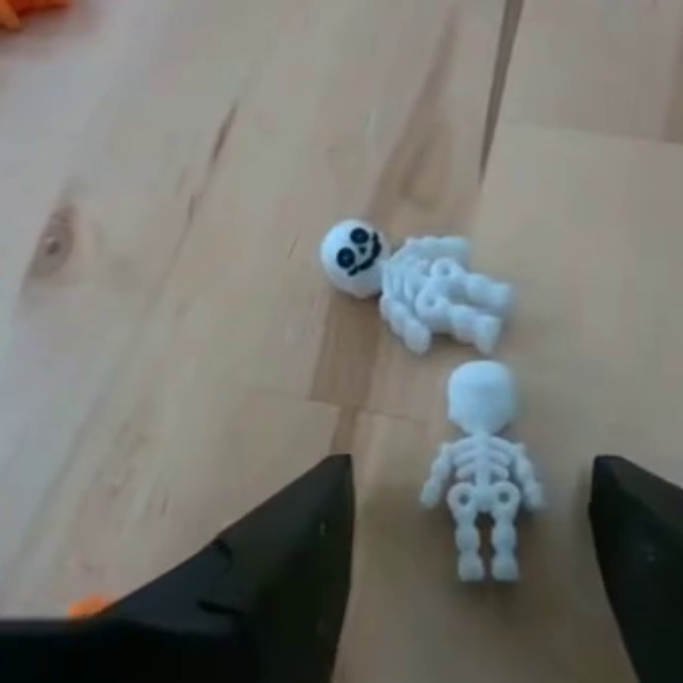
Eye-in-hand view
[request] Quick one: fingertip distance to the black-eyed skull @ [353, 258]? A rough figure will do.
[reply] Approx. 4 cm.
